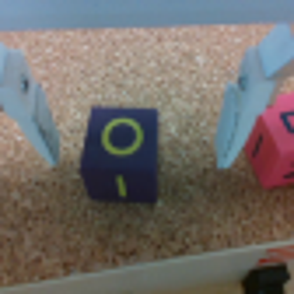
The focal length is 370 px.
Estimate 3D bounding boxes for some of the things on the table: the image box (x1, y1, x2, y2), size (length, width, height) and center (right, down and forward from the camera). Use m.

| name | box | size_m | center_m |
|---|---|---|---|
| dark purple cube | [80, 108, 158, 203] | [0.036, 0.035, 0.036] | [-0.011, 0.006, 0.186] |

